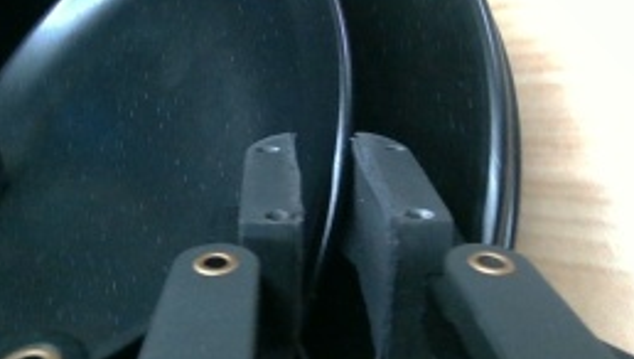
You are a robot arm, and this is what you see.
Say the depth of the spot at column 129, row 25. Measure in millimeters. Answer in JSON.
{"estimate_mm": 218}
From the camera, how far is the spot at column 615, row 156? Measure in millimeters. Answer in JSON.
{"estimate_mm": 115}
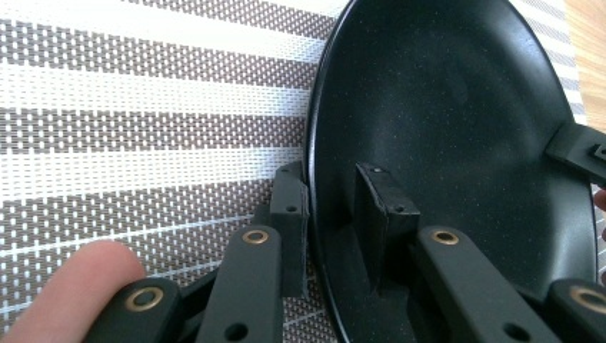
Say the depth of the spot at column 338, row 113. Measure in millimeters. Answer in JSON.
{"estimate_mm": 103}
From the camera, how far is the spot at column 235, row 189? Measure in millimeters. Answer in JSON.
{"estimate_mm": 103}
